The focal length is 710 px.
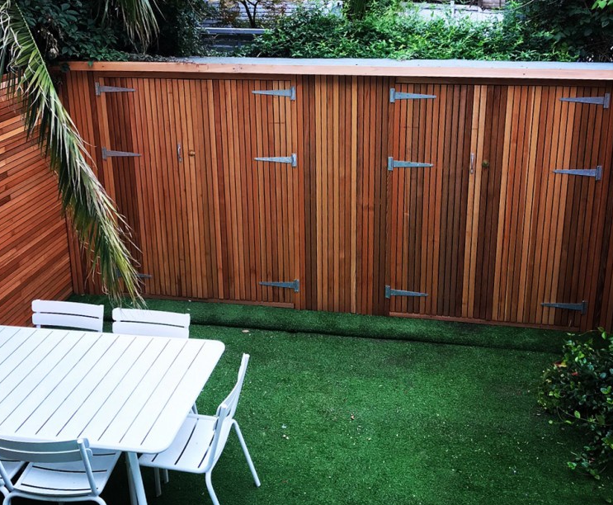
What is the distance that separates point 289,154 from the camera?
20.8 feet

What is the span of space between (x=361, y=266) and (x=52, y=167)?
10.5ft

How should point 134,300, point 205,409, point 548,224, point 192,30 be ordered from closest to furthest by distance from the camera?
point 134,300, point 205,409, point 548,224, point 192,30

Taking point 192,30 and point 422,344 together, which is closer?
point 422,344

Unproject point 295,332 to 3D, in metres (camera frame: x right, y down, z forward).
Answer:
(-0.10, 0.71, 6.37)

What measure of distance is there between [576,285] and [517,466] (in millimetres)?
2211

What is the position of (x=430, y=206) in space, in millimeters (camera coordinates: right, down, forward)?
(1086, -402, 6224)

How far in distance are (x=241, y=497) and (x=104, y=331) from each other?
111 inches

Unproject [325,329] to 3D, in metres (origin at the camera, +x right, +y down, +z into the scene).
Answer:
(0.17, 0.69, 6.36)

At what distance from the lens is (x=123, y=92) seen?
6.43 metres

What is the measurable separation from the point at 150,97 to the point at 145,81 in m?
0.15

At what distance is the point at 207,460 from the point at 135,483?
40cm

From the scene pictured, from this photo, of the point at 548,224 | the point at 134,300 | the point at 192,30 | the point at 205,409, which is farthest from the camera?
the point at 192,30

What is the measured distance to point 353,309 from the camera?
6.66 metres

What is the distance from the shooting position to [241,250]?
22.0 ft

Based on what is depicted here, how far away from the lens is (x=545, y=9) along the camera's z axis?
794 cm

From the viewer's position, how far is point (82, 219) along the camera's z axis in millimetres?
4109

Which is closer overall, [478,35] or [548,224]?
[548,224]

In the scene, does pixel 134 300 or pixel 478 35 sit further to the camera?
pixel 478 35

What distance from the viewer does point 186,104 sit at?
6.36 metres

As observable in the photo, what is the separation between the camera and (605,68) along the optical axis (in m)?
5.91

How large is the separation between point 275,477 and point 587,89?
12.6 ft

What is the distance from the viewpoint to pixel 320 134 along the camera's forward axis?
20.4 ft
